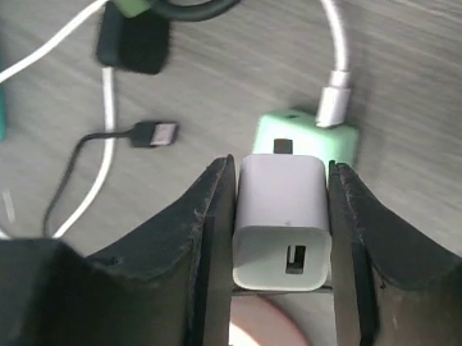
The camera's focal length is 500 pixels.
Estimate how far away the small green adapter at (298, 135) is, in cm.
21.8
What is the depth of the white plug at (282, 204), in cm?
13.2
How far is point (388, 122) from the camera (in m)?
0.22
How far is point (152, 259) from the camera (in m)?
0.07
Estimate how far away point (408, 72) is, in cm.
21.1
